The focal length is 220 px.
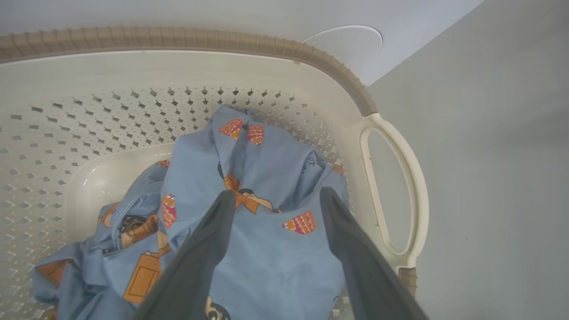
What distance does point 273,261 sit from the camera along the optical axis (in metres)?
0.156

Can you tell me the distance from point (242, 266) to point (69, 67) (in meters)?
0.168

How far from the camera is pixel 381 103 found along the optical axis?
0.358 meters

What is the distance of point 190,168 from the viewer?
0.534 ft

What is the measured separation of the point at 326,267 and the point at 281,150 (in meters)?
0.095

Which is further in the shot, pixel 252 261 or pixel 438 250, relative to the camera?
pixel 438 250

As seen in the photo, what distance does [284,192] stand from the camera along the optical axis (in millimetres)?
171

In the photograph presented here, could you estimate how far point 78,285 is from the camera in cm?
16.9

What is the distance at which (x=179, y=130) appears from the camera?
0.204m

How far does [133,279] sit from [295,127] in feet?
0.601

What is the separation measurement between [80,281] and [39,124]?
0.128 meters

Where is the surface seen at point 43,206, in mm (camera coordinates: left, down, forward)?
(193, 42, 167)

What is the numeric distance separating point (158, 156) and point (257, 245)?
0.145 metres

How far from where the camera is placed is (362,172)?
17.8cm

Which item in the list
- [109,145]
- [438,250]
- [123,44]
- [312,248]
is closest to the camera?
[123,44]

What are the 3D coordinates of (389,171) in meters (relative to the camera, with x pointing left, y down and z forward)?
(-0.167, 0.026, 0.341)

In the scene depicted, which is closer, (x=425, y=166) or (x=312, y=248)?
(x=312, y=248)

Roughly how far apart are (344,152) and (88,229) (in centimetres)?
25.3

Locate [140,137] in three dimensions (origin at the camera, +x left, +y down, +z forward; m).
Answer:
(0.128, -0.016, 0.196)

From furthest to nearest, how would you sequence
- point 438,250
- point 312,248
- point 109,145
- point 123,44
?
point 438,250
point 109,145
point 312,248
point 123,44

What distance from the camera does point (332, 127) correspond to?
18.9 cm

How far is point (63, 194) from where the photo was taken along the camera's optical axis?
18.4 cm
